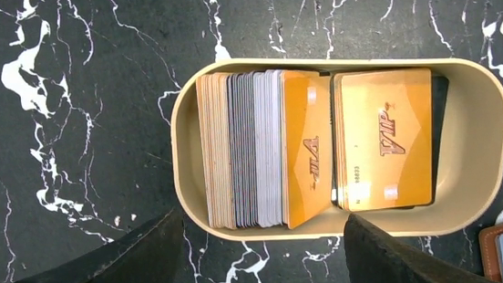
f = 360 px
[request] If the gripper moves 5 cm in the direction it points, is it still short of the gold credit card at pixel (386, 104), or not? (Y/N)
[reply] Y
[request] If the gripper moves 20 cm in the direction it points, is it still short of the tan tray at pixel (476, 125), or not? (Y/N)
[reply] N
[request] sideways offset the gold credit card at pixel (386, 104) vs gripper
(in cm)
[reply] 7.4 cm to the right
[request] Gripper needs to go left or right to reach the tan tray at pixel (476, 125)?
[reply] right
